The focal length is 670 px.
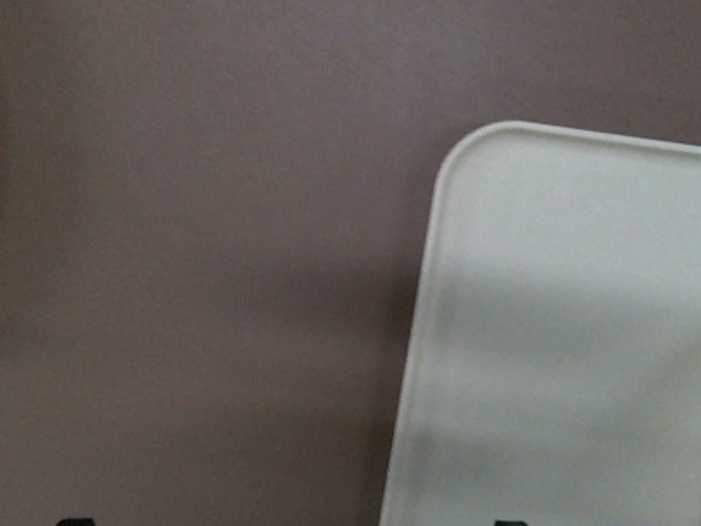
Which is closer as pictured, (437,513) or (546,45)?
(546,45)

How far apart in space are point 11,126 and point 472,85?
0.752 feet

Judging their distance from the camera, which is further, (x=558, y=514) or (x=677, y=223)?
(x=558, y=514)

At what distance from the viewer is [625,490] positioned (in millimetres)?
331

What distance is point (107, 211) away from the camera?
1.131 feet

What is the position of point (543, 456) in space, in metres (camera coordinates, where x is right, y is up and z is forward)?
(0.098, -0.099, 0.334)

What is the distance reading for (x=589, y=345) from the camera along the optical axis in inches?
12.68

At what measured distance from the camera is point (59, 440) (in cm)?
37.0

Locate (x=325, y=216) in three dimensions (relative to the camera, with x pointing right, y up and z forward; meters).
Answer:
(-0.012, 0.022, 0.332)

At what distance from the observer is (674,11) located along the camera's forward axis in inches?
11.73

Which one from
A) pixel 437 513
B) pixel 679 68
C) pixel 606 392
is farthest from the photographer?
pixel 437 513

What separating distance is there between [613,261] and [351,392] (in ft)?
0.47

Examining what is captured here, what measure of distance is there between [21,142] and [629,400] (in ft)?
1.08

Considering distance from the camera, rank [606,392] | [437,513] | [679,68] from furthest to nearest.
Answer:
[437,513]
[606,392]
[679,68]

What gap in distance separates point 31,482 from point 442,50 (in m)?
0.32

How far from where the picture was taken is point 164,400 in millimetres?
358

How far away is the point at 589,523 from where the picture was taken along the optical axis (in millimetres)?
336

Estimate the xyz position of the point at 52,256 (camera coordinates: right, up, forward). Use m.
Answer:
(-0.156, 0.003, 0.352)

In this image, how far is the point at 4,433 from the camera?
0.37 meters

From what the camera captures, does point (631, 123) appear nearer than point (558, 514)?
Yes

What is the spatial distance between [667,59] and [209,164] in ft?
0.71

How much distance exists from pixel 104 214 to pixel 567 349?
0.794 ft

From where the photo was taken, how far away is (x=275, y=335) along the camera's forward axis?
345 millimetres
